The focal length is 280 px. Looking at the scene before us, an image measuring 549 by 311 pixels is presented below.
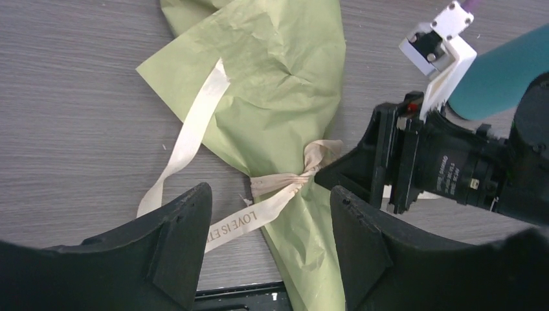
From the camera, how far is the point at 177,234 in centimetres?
9.5

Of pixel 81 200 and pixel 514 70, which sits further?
pixel 514 70

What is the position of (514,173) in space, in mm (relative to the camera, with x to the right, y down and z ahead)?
(145, 10, 166)

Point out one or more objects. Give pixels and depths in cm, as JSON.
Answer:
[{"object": "cream ribbon", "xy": [282, 182], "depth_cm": 29.1}]

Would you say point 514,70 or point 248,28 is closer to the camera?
point 248,28

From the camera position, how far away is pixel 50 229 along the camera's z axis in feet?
0.954

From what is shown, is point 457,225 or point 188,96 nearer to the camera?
point 188,96

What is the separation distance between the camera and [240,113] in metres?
0.302

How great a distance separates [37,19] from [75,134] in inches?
5.57

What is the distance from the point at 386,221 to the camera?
9.1 cm

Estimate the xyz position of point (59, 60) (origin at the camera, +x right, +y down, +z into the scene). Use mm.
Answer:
(-246, -111, 317)

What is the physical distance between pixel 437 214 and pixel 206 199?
41.1 centimetres

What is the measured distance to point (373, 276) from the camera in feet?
0.272

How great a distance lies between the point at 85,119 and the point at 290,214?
254mm

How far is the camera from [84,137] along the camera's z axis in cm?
31.2

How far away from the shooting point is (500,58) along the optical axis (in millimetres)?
382

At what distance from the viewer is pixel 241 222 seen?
30.3 cm

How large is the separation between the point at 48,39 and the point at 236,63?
22.3 cm
